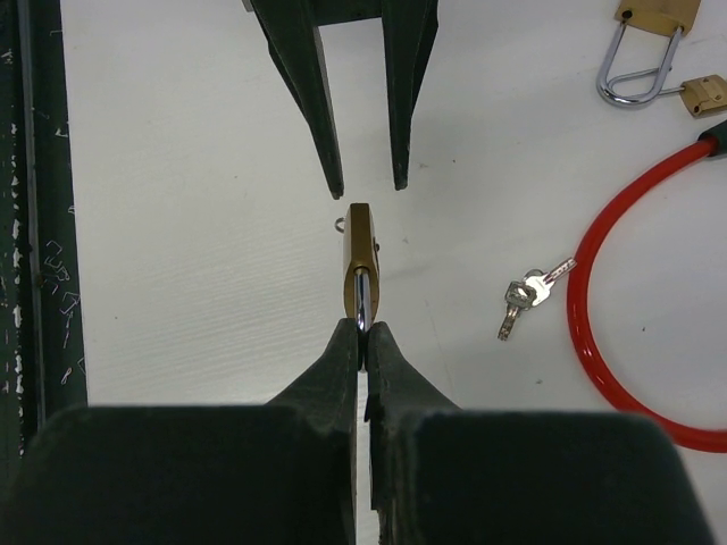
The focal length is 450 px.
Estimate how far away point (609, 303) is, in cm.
29.6
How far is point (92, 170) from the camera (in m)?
0.349
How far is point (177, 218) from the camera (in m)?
0.332
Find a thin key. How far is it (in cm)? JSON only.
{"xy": [520, 295], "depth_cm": 29.6}
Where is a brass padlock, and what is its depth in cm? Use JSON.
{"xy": [662, 17], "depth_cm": 34.2}
